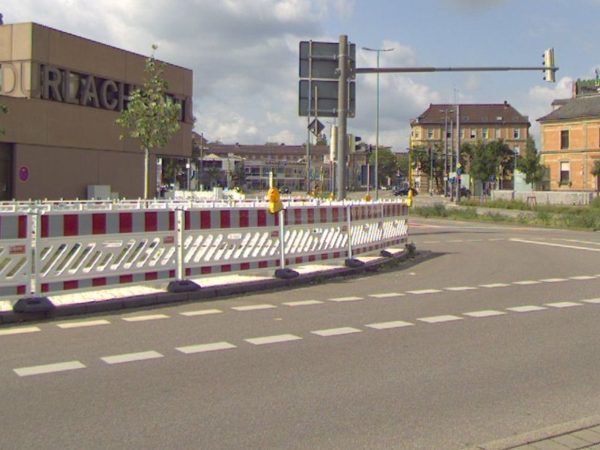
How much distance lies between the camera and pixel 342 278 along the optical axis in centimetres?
1135

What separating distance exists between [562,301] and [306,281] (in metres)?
3.81

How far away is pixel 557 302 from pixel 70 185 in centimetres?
2522

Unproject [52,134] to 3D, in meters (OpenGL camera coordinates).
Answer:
(-10.22, 3.60, -29.11)

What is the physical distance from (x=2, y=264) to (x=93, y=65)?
2010cm

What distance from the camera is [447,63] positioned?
2425cm

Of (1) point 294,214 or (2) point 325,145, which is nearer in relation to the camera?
(1) point 294,214

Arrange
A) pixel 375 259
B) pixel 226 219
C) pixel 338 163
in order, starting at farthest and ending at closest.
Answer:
1. pixel 338 163
2. pixel 375 259
3. pixel 226 219

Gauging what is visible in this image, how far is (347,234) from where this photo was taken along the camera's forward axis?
13.3 meters

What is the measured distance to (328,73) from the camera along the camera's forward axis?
23261 millimetres

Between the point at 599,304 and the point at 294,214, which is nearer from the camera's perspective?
the point at 599,304

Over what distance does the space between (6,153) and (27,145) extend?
946 millimetres

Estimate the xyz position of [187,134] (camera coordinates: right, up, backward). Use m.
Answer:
(-6.28, 4.85, -39.42)

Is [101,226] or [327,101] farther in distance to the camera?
[327,101]

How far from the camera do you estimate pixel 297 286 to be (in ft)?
34.4

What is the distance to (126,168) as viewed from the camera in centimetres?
3405

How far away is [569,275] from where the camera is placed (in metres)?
11.9

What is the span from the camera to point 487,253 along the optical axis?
1524cm

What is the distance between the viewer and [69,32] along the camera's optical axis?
2979cm

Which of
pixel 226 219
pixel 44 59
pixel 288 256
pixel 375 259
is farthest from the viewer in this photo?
pixel 44 59

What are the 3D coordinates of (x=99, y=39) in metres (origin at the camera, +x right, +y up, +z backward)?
(-9.11, 8.03, -31.56)

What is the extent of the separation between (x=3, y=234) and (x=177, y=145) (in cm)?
3115

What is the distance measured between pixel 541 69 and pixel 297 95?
9.22m
